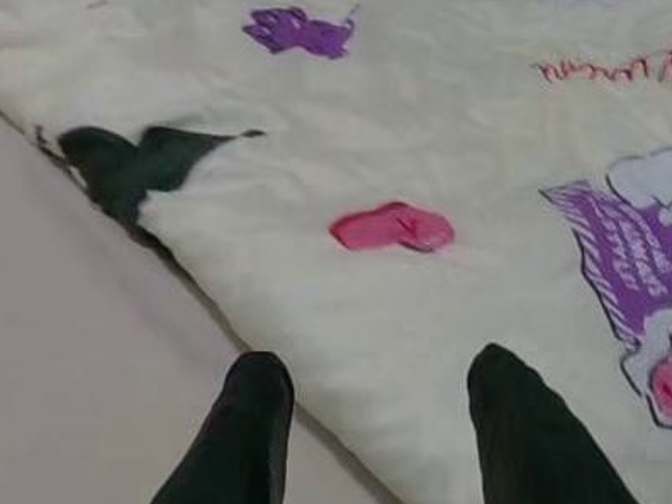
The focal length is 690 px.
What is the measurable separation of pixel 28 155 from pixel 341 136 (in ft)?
0.851

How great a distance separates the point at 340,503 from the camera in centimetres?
34.2

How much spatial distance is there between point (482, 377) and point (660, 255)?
0.352 metres

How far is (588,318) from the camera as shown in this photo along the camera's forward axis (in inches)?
14.31

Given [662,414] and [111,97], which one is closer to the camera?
[662,414]

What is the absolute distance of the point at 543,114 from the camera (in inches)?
20.75

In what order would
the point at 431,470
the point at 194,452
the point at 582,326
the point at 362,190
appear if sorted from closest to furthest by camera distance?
1. the point at 194,452
2. the point at 431,470
3. the point at 582,326
4. the point at 362,190

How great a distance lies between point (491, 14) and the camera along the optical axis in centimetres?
66.2

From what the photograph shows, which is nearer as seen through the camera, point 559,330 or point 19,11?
point 559,330

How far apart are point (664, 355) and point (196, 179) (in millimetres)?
298

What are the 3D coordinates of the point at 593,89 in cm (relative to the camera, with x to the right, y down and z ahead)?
(20.4, -12.9, 55.4)

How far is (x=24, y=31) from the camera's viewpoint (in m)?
0.618

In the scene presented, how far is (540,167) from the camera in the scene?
18.51 inches

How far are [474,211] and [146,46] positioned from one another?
12.75 inches

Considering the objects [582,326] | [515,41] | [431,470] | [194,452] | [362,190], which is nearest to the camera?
[194,452]

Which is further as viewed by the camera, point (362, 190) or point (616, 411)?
point (362, 190)

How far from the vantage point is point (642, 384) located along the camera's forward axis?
0.339 meters

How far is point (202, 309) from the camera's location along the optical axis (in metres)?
0.431

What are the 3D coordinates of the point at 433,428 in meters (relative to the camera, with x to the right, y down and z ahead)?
(0.045, 0.082, 0.318)

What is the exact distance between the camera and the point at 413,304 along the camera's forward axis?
366 mm

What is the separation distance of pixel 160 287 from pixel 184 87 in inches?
6.94

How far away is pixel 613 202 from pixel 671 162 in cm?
7.7

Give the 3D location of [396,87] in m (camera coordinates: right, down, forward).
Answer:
(0.049, -0.132, 0.562)
